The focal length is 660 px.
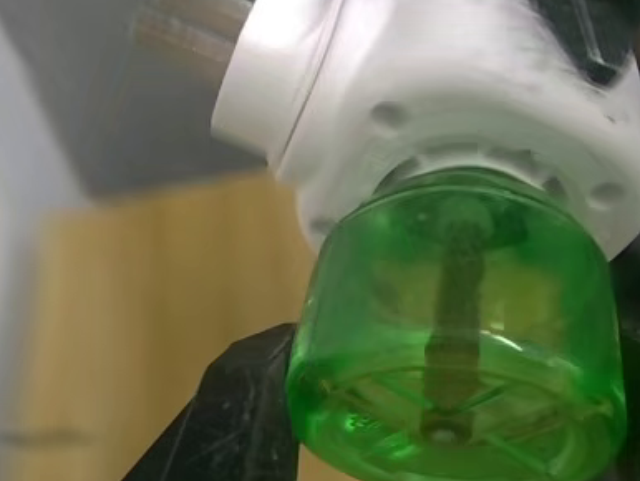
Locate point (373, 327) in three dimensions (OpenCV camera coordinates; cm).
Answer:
(0.6, 1.0, 7.4)

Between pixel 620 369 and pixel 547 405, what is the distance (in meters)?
0.012

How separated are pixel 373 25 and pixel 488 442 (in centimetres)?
5.9

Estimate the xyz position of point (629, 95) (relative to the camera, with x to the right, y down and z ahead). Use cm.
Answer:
(4.3, -2.1, 8.9)

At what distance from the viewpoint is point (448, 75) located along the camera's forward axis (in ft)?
0.277

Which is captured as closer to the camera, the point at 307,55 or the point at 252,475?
the point at 252,475

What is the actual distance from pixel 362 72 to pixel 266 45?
0.053 ft

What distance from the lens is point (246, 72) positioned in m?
0.099

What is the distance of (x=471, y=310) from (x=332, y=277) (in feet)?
0.070

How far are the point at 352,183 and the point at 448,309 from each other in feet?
0.101

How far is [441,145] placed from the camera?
0.088 metres

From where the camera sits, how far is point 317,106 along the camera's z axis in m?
0.095

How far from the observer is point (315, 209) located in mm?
102

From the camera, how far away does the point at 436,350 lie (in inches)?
2.73

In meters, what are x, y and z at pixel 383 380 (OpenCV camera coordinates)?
(0.007, 0.016, 0.073)

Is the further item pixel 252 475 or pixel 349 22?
pixel 349 22

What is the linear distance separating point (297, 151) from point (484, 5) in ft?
0.110

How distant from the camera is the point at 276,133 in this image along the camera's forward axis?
0.100m

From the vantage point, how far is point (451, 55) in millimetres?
85

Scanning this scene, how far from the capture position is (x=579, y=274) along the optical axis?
7.9 cm
